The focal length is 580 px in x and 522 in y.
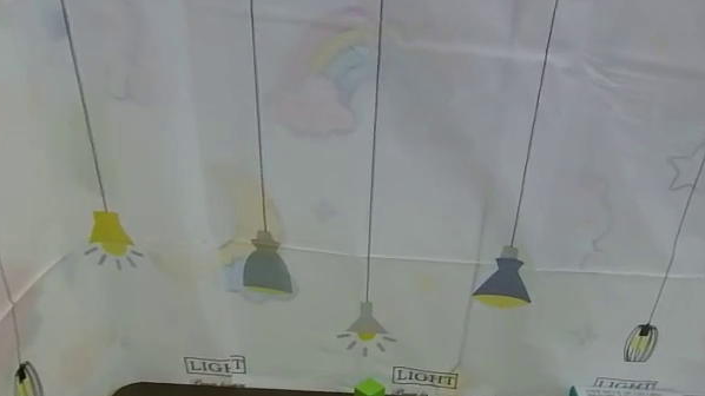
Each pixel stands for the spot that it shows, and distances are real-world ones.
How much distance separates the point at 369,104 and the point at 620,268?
36.9 centimetres

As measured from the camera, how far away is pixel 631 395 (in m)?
0.731

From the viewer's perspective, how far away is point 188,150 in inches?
28.77

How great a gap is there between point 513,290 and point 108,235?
1.665 ft

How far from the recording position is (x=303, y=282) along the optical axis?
770 millimetres

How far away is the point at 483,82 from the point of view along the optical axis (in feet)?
2.047

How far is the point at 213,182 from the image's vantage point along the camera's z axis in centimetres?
74.0

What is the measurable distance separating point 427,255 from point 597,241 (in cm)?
20.9

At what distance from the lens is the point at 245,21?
2.141 ft

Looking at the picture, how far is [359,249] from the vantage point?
0.721m

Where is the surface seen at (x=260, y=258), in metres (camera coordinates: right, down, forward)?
(-0.115, 0.087, 0.768)

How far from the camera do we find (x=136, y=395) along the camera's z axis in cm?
85.3

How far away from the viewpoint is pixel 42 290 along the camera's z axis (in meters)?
0.682

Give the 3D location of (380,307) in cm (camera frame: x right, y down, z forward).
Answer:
(3.5, 15.7, 75.1)

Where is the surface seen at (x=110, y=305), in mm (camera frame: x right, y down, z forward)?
(-316, 161, 824)
